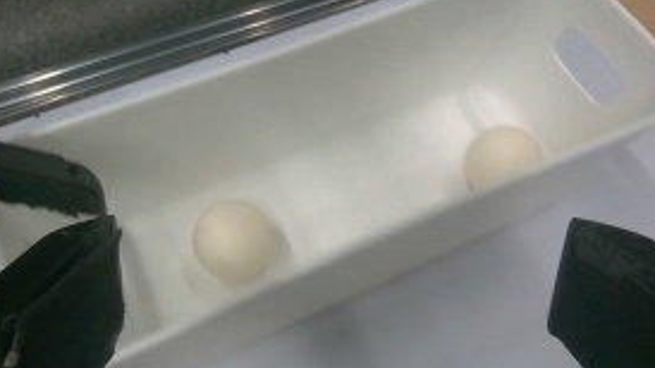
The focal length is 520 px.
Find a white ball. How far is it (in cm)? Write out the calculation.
Position in the image: (233, 232)
Endpoints: (206, 212), (265, 271)
Size in pixels = √((265 − 206)² + (271 − 212)²) = 83 px
Actual size ≈ 4.3 cm
Distance from the camera = focal length × actual size ÷ size in pixels = 520 × 4.3 ÷ 83 = 26.9 cm
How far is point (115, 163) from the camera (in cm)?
23.8
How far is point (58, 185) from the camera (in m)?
0.168
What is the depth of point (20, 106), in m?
1.155
